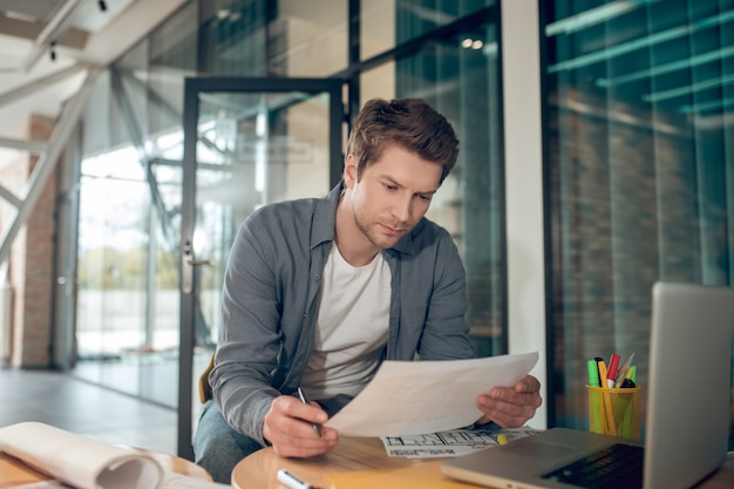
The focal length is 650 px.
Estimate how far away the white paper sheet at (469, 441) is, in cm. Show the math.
Opposite edges: (385, 449), (538, 431)
Real size parallel to the image plane ≈ 24.3 cm
Apparent size = √((538 − 385)² + (449 − 431)²) = 154 px
Depth = focal length × real size / apparent size = 650 × 24.3 / 154 = 102.6 cm
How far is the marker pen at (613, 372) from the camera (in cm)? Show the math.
Opposite edges: (616, 353), (609, 387)
Real size parallel to the image plane ≈ 6.2 cm
Apparent size = √((616 − 609)² + (387 − 353)²) = 35 px
Depth = focal length × real size / apparent size = 650 × 6.2 / 35 = 115.1 cm
